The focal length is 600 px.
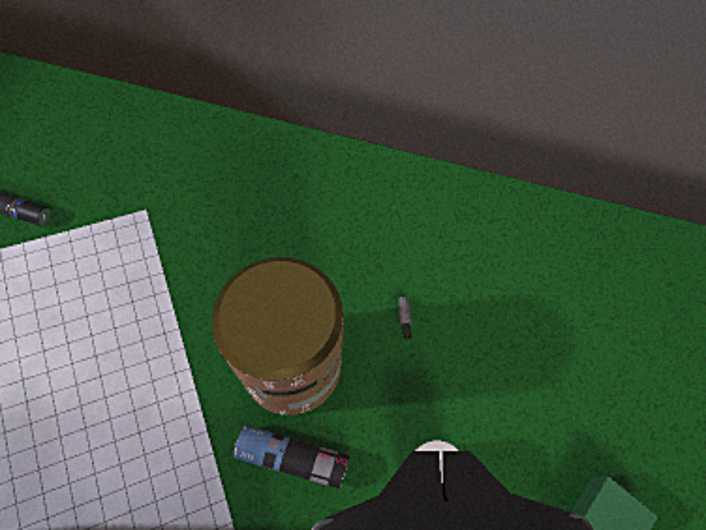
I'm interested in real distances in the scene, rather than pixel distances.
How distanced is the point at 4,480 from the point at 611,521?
374mm

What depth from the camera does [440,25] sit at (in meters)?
0.52

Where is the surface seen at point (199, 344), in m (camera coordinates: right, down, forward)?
(-0.103, 0.055, 0.432)

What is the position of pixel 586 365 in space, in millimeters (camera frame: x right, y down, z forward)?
(175, 75, 431)

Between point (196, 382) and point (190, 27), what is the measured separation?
14.74 inches

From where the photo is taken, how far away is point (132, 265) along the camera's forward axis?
1.484 ft

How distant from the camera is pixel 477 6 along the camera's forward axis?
491 mm

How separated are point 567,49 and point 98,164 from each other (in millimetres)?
397

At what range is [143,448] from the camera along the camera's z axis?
406mm

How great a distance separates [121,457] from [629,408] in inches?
13.67

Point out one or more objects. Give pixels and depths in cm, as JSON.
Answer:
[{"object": "block", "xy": [616, 517], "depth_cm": 36.5}, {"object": "can", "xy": [282, 333], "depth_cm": 31.0}, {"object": "plug", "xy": [404, 316], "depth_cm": 43.2}, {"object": "battery", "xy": [291, 457], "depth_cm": 38.5}]

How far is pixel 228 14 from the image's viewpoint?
0.58 metres

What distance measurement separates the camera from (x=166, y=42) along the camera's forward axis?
2.130 ft

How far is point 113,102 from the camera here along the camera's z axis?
505mm

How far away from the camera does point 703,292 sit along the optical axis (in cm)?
45.5
